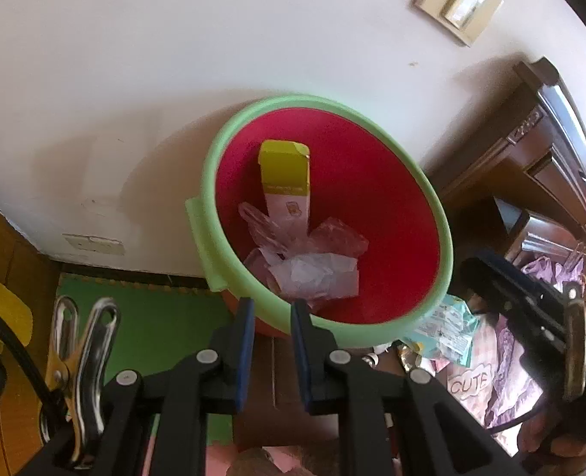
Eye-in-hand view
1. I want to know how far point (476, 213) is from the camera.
The image puts point (476, 213) at a depth of 17.0 inches.
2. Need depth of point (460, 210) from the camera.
The image puts point (460, 210) at a depth of 16.9 inches.
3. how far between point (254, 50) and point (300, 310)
The segment joining point (254, 50) and point (300, 310) has a length of 9.1 inches.
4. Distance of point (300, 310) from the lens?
From the viewpoint of this photo, point (300, 310) is 4.1 inches away.
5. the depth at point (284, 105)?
In camera coordinates, point (284, 105) has a depth of 9.4 inches.
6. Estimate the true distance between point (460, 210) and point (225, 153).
Measured in 3D, the distance from point (460, 210) to point (225, 153) is 17.3 inches.
